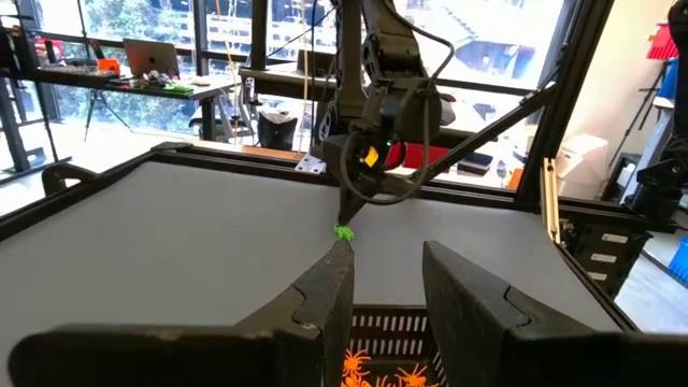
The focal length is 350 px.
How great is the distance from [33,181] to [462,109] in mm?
2684

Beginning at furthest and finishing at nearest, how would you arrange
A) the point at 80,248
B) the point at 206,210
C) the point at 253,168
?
1. the point at 253,168
2. the point at 206,210
3. the point at 80,248

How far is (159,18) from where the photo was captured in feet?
9.630

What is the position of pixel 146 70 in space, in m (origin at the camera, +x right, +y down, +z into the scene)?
(-1.160, -0.732, 1.998)

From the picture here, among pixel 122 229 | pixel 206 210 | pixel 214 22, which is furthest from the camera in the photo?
pixel 214 22

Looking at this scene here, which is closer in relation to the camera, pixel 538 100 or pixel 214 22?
pixel 538 100

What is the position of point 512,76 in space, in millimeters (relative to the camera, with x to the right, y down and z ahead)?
(1494, -1087, 3133)

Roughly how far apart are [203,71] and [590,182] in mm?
3564

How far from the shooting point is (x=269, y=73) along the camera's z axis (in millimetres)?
1040

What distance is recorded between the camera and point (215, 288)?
1.228 ft

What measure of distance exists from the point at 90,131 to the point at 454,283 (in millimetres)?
3894

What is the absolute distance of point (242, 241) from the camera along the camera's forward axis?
462mm

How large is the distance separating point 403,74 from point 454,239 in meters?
0.255

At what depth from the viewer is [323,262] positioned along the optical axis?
87mm

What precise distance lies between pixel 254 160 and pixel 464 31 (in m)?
2.924

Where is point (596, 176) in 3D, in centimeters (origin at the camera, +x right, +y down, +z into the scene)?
(214.6, -17.4, 297.5)

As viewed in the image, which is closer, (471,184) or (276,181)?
(276,181)

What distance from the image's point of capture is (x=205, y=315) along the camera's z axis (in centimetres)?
33.8

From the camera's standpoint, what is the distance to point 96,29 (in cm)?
291.5

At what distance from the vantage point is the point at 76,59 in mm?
2047

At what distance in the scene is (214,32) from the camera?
3.018 m

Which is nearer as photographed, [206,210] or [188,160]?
[206,210]

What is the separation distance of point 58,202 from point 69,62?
2047 millimetres
